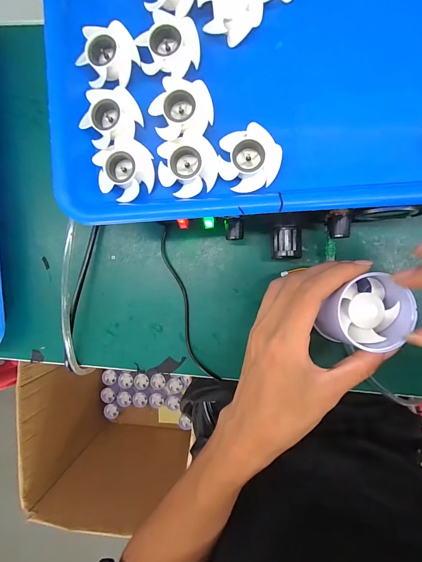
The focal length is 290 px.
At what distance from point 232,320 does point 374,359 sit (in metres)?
0.135

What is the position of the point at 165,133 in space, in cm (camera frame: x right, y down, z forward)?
(-3.4, -10.9, 21.6)

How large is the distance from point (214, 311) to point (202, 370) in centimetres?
6.2

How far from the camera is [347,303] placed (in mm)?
202

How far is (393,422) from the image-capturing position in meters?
0.362

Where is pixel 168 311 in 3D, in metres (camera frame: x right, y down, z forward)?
(-0.043, 0.031, 0.298)

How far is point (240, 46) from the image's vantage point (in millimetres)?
218

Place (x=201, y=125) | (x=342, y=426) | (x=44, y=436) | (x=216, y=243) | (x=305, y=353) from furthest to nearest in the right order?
(x=44, y=436) → (x=342, y=426) → (x=216, y=243) → (x=201, y=125) → (x=305, y=353)

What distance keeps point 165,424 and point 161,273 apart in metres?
0.918

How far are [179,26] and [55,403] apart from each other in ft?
2.828

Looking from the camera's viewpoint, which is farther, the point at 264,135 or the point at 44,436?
the point at 44,436

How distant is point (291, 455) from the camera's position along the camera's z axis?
1.087 feet

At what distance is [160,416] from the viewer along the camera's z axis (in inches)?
40.74

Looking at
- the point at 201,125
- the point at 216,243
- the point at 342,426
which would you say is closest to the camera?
the point at 201,125

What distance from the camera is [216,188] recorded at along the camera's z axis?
22.0cm

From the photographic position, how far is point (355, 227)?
0.277 m

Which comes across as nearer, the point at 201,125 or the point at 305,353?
the point at 305,353

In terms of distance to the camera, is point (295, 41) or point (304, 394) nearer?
point (304, 394)

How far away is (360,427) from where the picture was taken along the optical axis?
36.5cm

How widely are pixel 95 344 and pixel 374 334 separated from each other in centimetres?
25.9

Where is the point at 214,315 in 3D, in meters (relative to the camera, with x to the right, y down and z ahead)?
(0.003, 0.035, 0.297)

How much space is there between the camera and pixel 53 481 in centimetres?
76.6

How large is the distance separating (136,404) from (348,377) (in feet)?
3.162
